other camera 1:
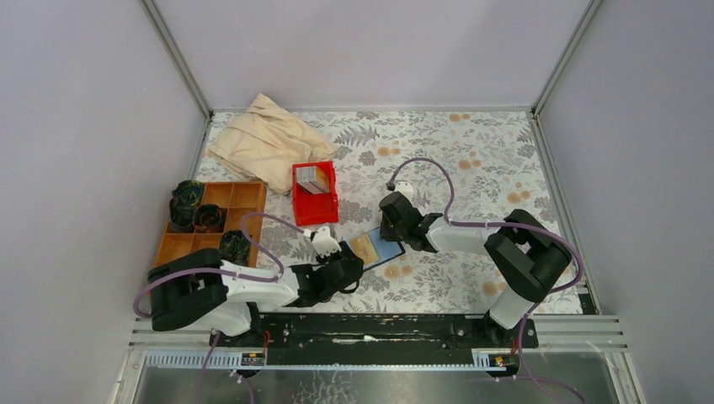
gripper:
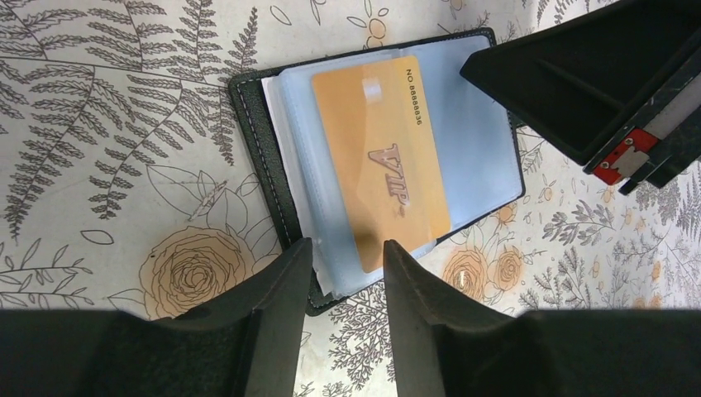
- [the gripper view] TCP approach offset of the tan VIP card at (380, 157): 3.2cm
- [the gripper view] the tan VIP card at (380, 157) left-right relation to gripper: Right
